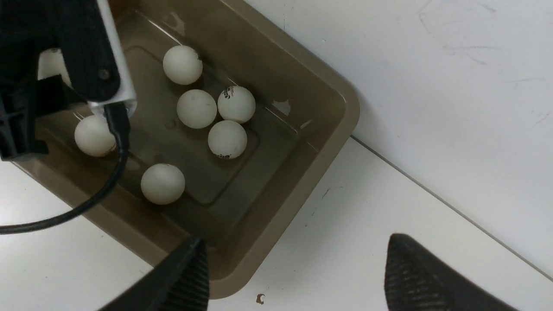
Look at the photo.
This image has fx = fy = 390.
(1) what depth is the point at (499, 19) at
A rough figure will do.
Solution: 245mm
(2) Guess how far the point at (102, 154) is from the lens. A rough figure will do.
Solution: 389mm
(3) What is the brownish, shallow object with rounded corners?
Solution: A tray or bin
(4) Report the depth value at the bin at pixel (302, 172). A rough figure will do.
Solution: 355mm
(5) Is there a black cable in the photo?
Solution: Yes, a black cable curves across the left side of the photo.
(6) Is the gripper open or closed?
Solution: The gripper is open, with a wide gap between its two dark fingers.
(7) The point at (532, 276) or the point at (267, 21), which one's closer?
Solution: the point at (267, 21)
